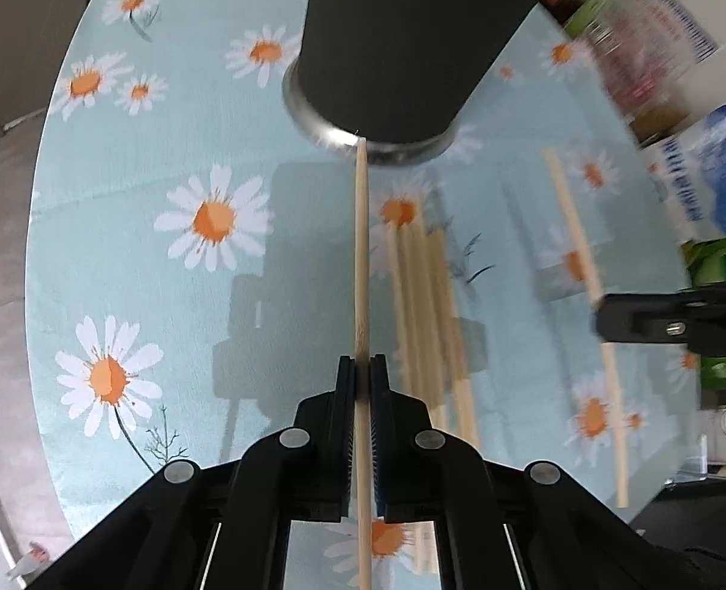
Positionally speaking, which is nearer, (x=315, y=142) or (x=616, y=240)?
(x=315, y=142)

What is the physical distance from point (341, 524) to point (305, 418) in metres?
0.104

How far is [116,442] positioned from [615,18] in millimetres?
480

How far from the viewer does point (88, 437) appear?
137mm

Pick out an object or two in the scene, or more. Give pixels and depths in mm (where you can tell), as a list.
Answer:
- dark utensil cup (411, 6): 109 mm
- wooden chopstick (361, 246)
- blue-white bag (717, 174)
- daisy tablecloth (123, 234): 164 mm

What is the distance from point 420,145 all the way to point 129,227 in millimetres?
173

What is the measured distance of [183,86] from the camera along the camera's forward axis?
0.628 feet

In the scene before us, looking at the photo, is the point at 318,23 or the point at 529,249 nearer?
the point at 318,23

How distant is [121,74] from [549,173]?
12.64 inches

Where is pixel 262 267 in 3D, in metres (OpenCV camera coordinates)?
(-0.050, -0.013, 0.179)

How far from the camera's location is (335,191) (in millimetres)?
198

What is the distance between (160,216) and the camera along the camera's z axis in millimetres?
171

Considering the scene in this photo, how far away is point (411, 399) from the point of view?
97 millimetres

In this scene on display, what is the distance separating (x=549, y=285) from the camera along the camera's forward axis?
0.712 feet

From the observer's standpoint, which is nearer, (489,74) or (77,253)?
(77,253)

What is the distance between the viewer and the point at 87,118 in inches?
6.70

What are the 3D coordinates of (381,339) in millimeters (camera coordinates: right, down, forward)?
(9, 22, 184)

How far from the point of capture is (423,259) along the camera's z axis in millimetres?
199
